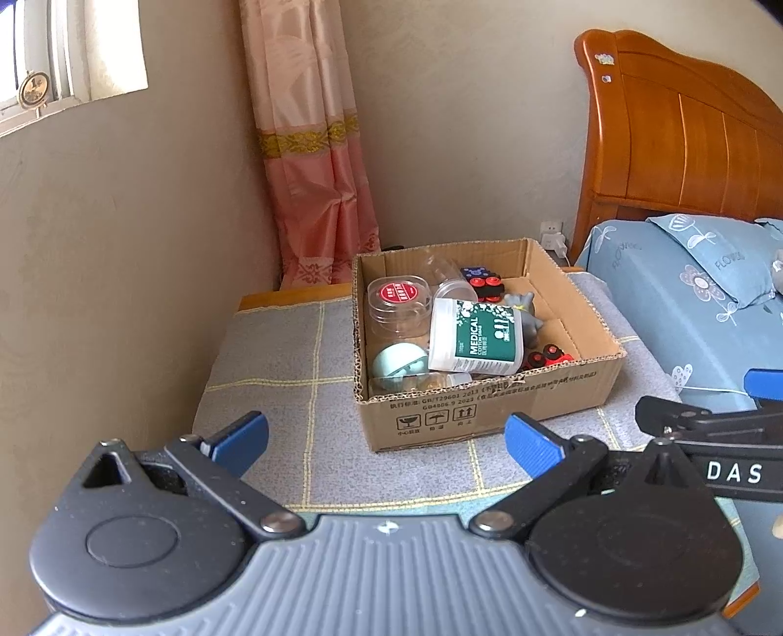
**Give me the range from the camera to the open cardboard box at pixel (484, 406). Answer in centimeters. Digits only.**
29.7

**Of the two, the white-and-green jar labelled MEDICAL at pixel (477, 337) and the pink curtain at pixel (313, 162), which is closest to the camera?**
white-and-green jar labelled MEDICAL

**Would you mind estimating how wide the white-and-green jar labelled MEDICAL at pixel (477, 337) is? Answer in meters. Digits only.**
0.086

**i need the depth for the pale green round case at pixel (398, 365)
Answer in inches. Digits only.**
14.0

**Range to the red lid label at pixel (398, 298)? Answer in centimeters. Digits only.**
41.5

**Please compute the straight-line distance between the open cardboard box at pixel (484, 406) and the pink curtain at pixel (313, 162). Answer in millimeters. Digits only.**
635

